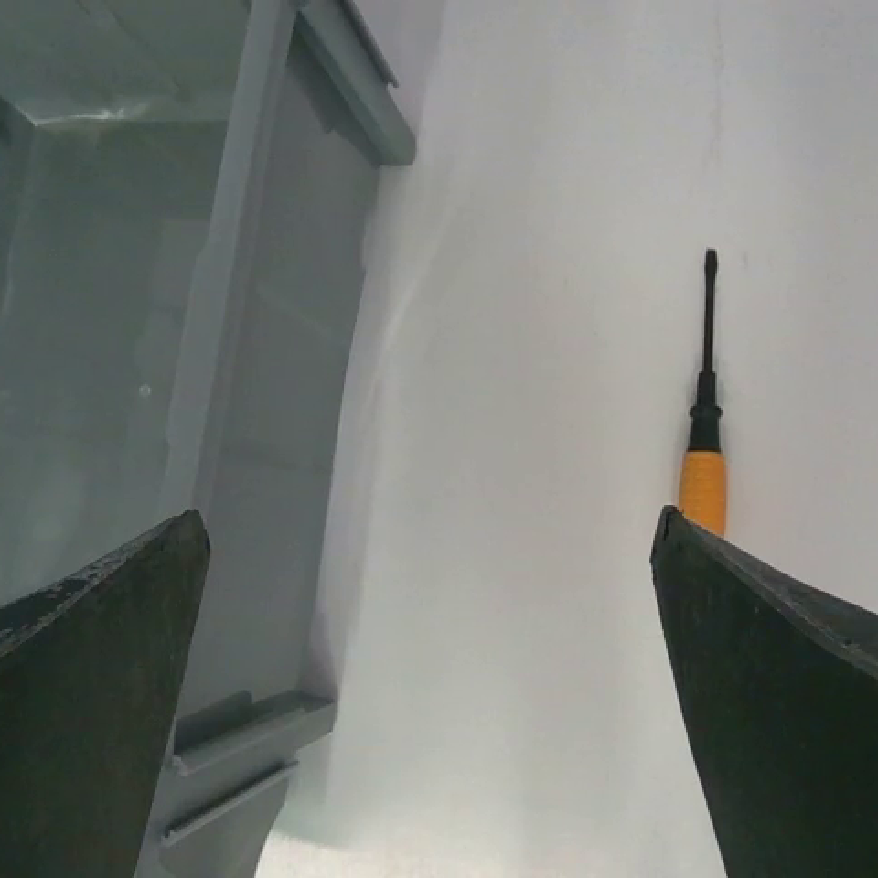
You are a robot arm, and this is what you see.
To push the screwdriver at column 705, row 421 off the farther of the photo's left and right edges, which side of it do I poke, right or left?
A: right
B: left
A
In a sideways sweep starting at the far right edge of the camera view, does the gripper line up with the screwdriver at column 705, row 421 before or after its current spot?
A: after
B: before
B
